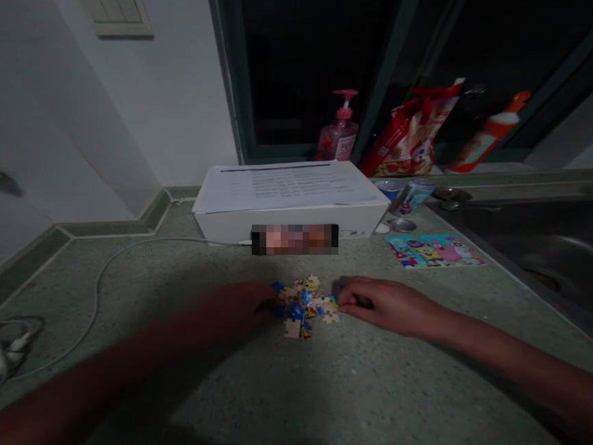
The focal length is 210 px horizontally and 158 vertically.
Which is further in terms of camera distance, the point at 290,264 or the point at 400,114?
the point at 400,114

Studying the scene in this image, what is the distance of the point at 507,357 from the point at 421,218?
380mm

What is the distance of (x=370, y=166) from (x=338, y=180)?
0.229 metres

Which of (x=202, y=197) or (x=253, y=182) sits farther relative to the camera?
(x=253, y=182)

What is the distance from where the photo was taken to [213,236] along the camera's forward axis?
40.1cm

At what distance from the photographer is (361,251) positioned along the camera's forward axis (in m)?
0.445

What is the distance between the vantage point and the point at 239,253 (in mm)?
419

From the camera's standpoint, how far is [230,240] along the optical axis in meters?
0.400

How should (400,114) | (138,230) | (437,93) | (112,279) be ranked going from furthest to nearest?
(400,114)
(437,93)
(138,230)
(112,279)

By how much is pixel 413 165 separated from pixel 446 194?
162 mm

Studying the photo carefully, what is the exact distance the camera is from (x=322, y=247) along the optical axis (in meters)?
0.416

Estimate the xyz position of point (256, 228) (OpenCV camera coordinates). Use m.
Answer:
(-0.077, 0.015, 0.395)

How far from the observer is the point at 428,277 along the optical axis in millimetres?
401

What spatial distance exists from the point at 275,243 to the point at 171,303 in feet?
0.707

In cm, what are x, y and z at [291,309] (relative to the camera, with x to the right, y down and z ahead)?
(-1.0, 17.6, 32.1)

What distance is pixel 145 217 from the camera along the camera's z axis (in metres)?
0.447

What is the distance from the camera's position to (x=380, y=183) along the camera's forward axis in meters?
0.465

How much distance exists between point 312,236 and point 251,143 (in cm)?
42.7

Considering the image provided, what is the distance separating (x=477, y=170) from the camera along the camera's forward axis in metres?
0.746

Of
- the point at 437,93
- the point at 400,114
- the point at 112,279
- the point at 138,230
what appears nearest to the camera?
the point at 112,279

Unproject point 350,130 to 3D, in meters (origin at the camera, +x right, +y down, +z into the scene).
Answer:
(0.128, -0.297, 0.545)

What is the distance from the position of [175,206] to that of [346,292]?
1.653 ft

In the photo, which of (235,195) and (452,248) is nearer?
(235,195)
